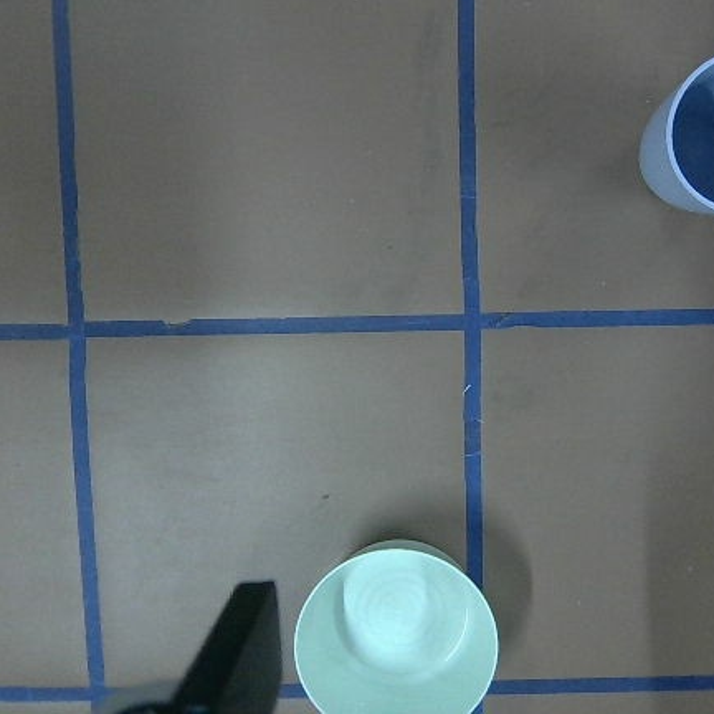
<question>Could you tell me the side and height adjustment to line the gripper up with the mint-green bowl @ (397,632)? Write numbers in words.</question>
<answer>left five centimetres; down eighteen centimetres</answer>
<question>How far is the mint-green bowl @ (397,632) in front of your fingers, counting only the gripper's forward direction? Write numbers in words.</question>
<answer>thirty-one centimetres</answer>
